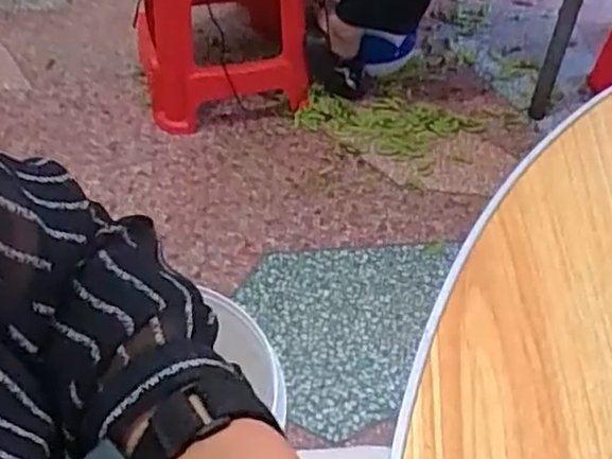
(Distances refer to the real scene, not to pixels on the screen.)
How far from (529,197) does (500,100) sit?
4.974 ft

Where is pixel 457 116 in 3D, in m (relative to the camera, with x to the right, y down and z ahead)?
(0.381, -0.285, 1.837)

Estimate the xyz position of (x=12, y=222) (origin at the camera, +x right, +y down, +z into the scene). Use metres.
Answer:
(-0.119, -0.003, 0.299)

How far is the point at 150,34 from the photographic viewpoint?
180.0 centimetres

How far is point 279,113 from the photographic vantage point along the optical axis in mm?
1833

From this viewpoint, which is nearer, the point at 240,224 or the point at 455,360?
the point at 455,360

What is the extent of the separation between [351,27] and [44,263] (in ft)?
5.065

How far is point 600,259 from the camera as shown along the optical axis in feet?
1.425

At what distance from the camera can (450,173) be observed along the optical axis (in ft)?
5.487

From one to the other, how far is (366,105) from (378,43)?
18.2cm

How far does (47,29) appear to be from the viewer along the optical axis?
2107 millimetres

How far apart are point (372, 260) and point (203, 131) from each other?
1.918ft

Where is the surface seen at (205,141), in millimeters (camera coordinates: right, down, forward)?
(-242, -212, 1764)

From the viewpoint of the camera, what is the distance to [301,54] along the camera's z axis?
1.749 meters

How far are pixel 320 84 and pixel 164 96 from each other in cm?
38.3

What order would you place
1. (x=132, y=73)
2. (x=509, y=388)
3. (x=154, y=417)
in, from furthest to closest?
(x=132, y=73) > (x=509, y=388) > (x=154, y=417)

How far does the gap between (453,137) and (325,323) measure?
66.0 cm

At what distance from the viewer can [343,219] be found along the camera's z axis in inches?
61.51

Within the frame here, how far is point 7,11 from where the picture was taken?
219.8cm

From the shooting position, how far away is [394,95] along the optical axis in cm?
188.6

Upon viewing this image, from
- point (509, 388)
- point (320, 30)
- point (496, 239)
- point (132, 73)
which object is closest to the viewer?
point (509, 388)

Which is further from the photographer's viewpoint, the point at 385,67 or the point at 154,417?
the point at 385,67
